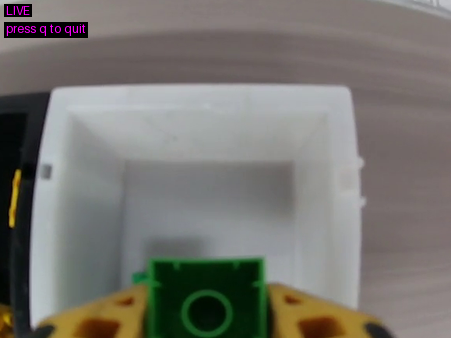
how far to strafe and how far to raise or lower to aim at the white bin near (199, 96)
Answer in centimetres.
About 1 cm left and 4 cm up.

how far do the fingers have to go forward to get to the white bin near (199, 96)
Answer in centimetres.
5 cm.

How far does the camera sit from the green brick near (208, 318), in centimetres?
It's about 9 cm away.

